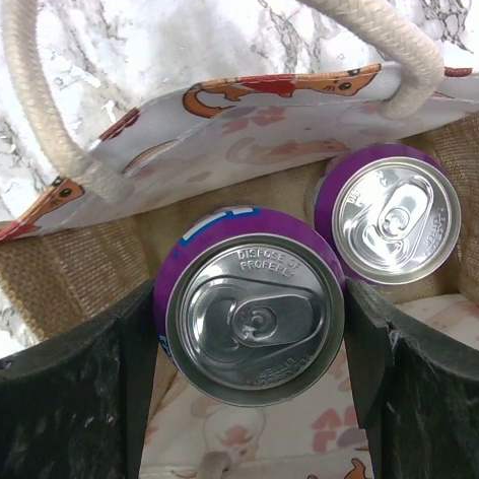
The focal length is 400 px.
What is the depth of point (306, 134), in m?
0.199
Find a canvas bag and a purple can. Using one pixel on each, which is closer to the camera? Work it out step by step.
Canvas bag: pixel (125, 197), depth ≈ 15.5 cm
Purple can: pixel (249, 288), depth ≈ 11.9 cm
Comparison: 11.9 < 15.5
Closer to the camera: purple can
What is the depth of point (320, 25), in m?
0.261
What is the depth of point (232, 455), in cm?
18.7
